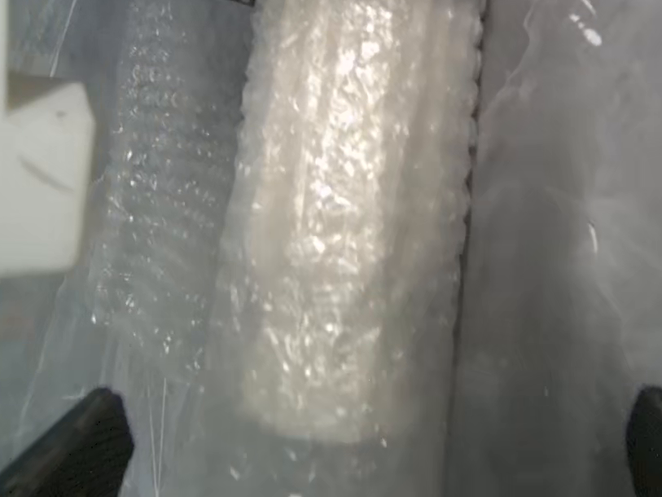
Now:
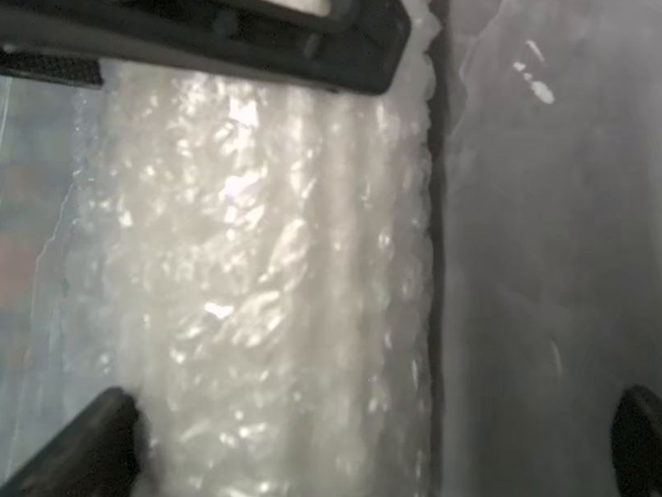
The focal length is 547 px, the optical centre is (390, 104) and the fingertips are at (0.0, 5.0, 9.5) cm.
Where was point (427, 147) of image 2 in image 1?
[476, 82]
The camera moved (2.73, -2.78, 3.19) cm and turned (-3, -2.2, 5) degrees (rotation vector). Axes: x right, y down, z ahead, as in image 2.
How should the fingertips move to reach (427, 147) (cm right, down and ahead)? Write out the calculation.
In image 1: (476, 82)
Lens distortion: small
Corrected for the turn = (476, 82) rotated by (3, 2.2, -5) degrees = (494, 45)
Disparity in y = 45 − 147 = -102 px
Pixels from centre = 45 − 104 = -59 px
Depth = (focal length × move down − pixels from centre × move ahead) / disparity = (547 × (-2.78) − (-59) × 3.19) / (-102) = (-1520.66 − (-188.21)) / (-102) = -1332.45 / (-102) = 13.1 cm
Right of the camera = (x − centre x) × depth / focal length = (427 − 390) × 13.1 / 547 = 0.9 cm
Down from the camera = (y − centre y) × depth / focal length = (147 − 104) × 13.1 / 547 = 1.0 cm
From the fingertips = (right, down, depth) − fingertips = (0.9, 1.0, 13.1) − (0.0, 5.0, 9.5) = (0.9, -4.0, 3.6) cm
Would closing now pinch that exact spot? no
